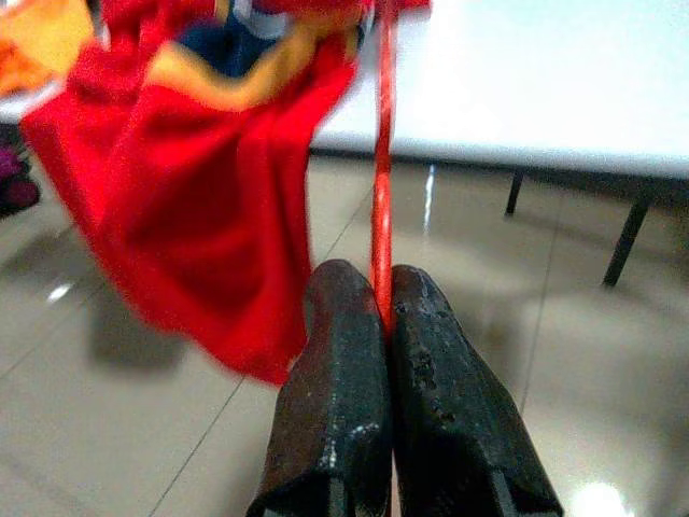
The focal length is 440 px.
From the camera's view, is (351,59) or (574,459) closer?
(351,59)

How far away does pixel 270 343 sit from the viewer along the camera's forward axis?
1.028 feet

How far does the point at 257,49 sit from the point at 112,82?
3.93 inches

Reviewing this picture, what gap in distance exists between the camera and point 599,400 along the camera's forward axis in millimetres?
812

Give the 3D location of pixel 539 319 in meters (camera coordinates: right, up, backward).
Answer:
(0.430, -0.151, -0.940)

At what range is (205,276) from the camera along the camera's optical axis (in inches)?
11.12

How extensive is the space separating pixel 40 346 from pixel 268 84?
43.83 inches

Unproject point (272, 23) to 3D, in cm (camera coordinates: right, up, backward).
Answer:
(-3.9, 12.7, -24.2)

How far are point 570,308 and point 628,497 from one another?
1.207 ft

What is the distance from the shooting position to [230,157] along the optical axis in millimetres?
240

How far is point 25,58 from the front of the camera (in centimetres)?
34.7

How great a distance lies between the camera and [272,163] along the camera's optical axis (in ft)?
0.767

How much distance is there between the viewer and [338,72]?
0.868 ft

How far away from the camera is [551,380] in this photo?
2.763ft

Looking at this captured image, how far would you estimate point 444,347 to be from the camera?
6.5 centimetres

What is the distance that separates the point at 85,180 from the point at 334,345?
262mm

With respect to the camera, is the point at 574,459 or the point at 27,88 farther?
the point at 574,459

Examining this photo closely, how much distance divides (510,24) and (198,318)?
292mm

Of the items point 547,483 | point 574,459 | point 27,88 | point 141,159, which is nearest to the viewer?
point 547,483

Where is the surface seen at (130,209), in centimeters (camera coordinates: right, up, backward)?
(-11.5, 2.2, -23.4)

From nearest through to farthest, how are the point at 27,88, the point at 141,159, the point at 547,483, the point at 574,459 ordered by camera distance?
the point at 547,483 < the point at 141,159 < the point at 27,88 < the point at 574,459

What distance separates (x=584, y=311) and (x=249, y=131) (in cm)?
93.0
